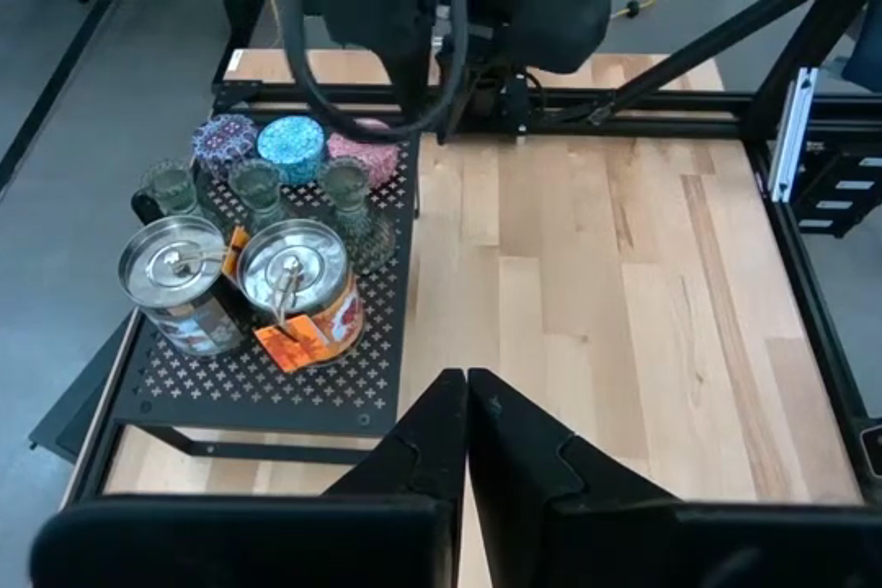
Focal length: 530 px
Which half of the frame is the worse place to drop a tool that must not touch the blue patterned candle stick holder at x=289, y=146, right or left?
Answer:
Left.
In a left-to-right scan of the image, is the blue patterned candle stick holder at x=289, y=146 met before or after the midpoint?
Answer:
Before.
